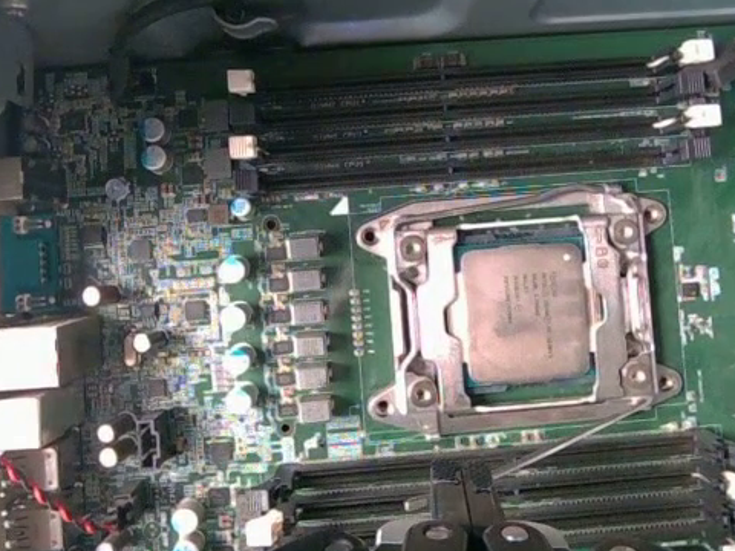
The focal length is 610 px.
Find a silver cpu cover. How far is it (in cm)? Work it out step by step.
Pixel: (498, 309)
Edge pixels: (390, 320), (648, 297)
Span in the image = √((648 - 390)² + (320 - 297)²) = 259 px
Real span ≈ 8.4 cm
Depth = focal length × real span / span in the image = 610 × 8.4 / 259 = 19.8 cm
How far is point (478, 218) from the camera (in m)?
0.20
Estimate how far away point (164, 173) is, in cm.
19.9
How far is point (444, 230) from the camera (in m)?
0.19
